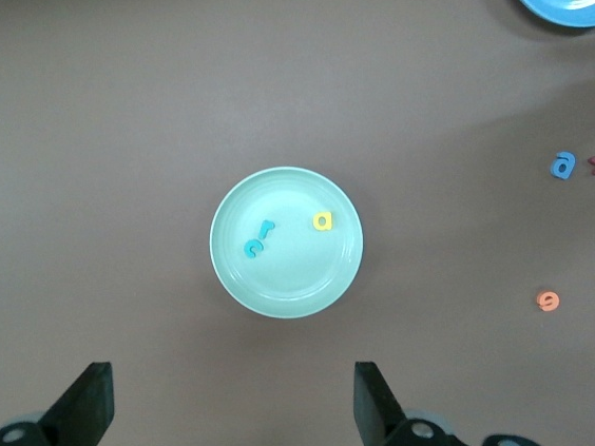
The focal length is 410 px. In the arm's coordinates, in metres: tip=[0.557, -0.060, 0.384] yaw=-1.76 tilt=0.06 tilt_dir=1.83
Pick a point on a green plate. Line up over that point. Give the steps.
Green plate: at (286, 258)
Spot straight below the gripper: (268, 230)
Offset right in the picture ≈ 0.023 m
Offset up in the picture ≈ -0.039 m
Picture right, in the arm's axes = (cos(yaw), sin(yaw)) = (cos(-1.76), sin(-1.76)) = (-0.188, -0.982)
Picture up, in the arm's axes = (-sin(yaw), cos(yaw)) = (0.982, -0.188)
Move = offset right × picture right + offset up × picture up = 0.023 × (-0.188, -0.982) + (-0.039) × (0.982, -0.188) = (-0.043, -0.015) m
Goal = tip + move = (0.557, -0.060) + (-0.043, -0.015) = (0.514, -0.075) m
Length of the move = √((-0.043)² + (-0.015)²) = 0.046 m
Lined up already (within 0.02 m)? 0.046 ≥ 0.02, so no
